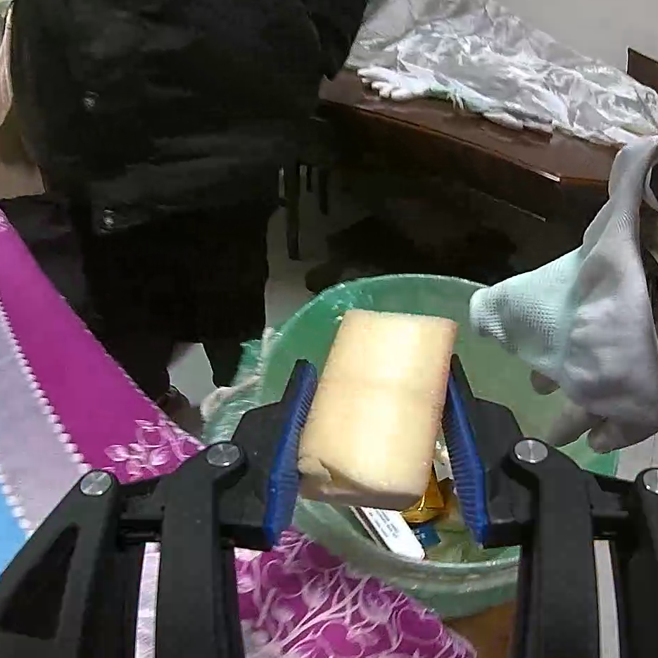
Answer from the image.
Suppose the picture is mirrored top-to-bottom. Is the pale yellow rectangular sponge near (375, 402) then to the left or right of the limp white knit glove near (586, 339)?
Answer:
left
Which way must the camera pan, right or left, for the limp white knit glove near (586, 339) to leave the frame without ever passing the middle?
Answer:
left
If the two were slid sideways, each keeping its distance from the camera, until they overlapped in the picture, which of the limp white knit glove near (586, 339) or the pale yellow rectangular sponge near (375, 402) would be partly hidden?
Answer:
the limp white knit glove
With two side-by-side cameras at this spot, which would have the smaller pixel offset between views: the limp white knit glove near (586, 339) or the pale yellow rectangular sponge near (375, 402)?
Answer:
the limp white knit glove
